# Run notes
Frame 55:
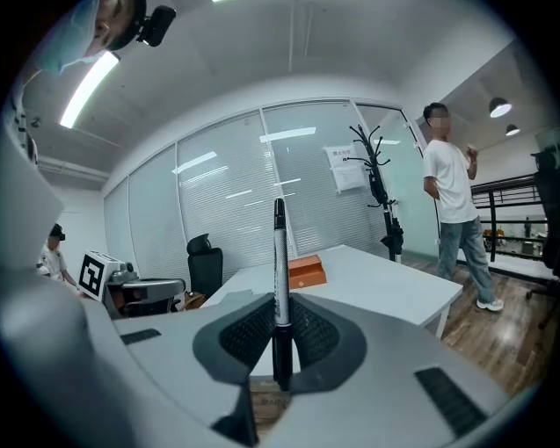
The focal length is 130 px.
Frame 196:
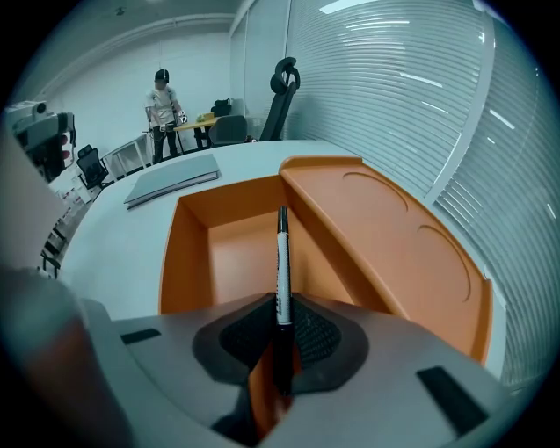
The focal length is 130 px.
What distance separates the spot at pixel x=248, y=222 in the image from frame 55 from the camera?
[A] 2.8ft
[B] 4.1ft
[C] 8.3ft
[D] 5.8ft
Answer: B
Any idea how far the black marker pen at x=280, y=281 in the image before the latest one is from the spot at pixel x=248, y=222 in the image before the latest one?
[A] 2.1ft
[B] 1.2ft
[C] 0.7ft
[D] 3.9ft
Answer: D
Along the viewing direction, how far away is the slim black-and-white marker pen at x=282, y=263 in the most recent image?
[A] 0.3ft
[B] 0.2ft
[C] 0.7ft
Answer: A
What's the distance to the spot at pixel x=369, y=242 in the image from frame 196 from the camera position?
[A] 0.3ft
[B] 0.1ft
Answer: A
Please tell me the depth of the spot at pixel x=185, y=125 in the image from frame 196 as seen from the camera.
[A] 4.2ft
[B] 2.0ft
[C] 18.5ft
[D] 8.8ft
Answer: A
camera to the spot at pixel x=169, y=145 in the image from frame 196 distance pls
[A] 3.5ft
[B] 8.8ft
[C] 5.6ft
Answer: C
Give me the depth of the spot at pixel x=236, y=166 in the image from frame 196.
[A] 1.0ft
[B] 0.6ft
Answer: A
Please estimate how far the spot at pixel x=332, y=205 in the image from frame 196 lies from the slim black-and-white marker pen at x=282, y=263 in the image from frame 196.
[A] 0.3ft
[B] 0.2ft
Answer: B
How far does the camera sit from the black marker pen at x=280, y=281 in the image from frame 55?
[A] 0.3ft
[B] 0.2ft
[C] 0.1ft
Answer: A
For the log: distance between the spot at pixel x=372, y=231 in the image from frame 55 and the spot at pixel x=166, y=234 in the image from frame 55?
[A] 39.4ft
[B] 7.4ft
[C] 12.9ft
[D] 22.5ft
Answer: B
